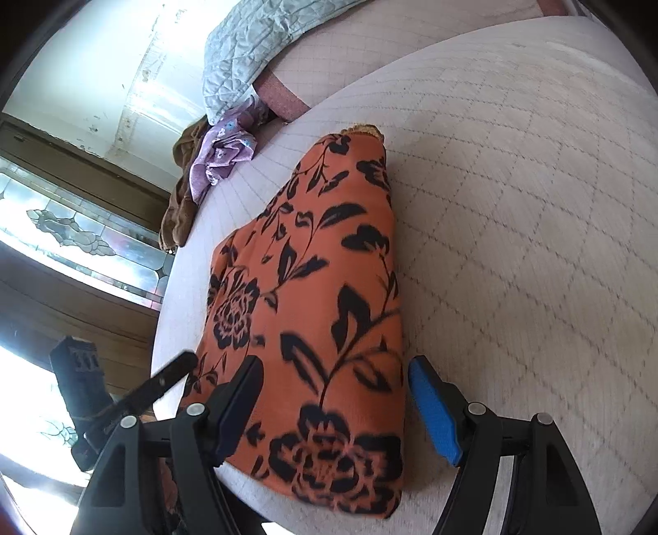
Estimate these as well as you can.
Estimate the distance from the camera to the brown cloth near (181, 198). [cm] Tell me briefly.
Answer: Approximately 71.0 cm.
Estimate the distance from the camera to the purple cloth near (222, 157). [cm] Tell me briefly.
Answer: Approximately 53.7 cm.
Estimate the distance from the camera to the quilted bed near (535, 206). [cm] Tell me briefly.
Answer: Approximately 13.0 cm.
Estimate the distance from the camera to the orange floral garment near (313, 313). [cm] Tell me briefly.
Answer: Approximately 14.9 cm.
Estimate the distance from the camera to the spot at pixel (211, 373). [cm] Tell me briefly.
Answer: Approximately 20.4 cm.
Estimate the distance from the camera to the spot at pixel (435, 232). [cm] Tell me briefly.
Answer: Approximately 17.9 cm.
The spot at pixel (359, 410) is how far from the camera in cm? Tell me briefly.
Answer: Close to 11.7 cm.
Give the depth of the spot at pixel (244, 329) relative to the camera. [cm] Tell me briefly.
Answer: About 19.5 cm from the camera.
